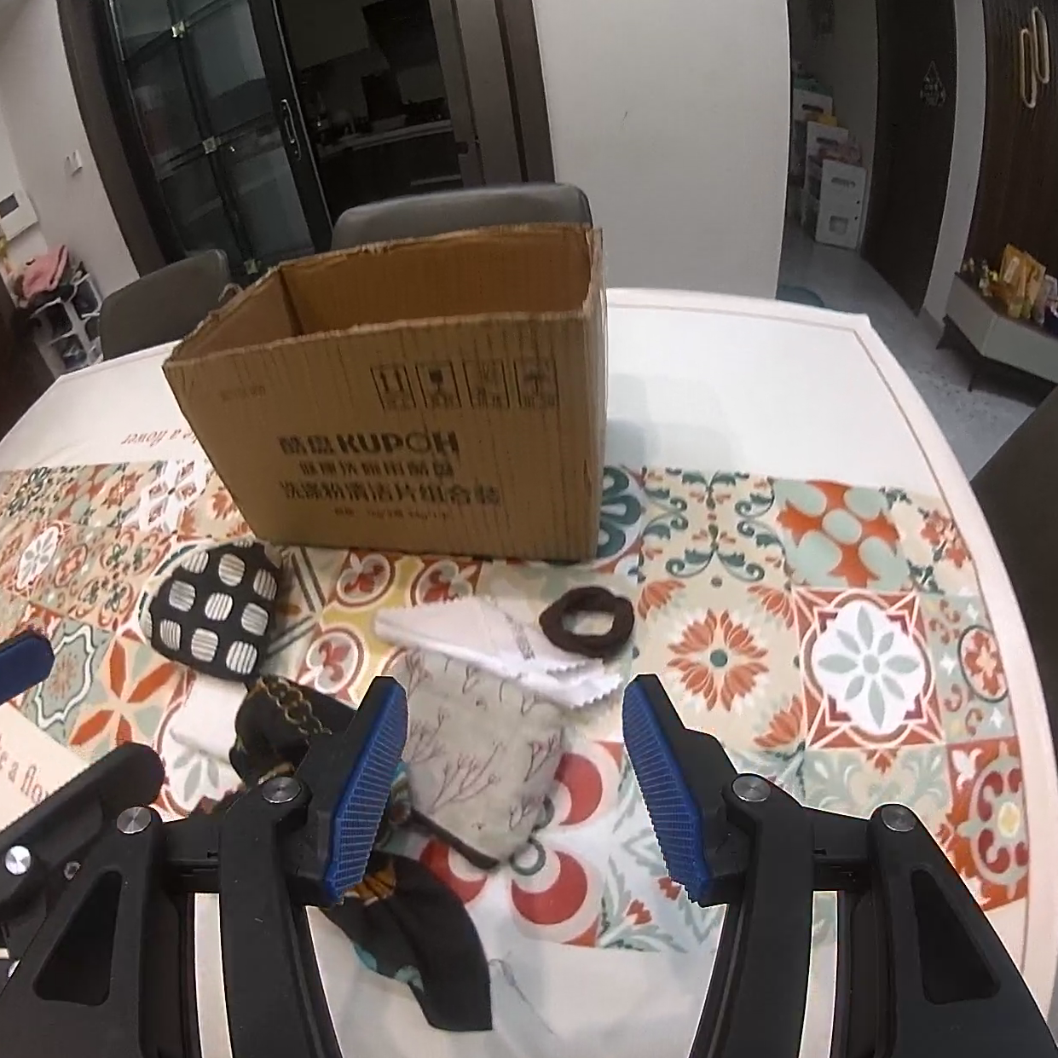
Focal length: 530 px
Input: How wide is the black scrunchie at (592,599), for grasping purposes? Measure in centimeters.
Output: 4.3 centimeters.
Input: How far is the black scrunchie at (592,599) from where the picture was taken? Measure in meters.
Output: 0.275 meters.
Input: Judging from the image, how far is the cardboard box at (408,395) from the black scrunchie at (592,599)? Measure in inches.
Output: 5.5 inches.
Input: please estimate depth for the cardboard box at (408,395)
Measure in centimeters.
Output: 22.2 centimeters.
